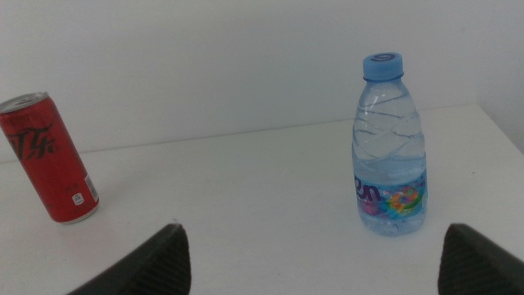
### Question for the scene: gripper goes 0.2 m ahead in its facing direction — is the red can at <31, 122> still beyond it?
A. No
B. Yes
B.

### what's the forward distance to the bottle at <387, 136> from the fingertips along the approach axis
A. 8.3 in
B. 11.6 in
A.

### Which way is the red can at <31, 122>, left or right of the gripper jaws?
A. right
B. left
B.

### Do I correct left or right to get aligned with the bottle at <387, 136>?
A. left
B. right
B.

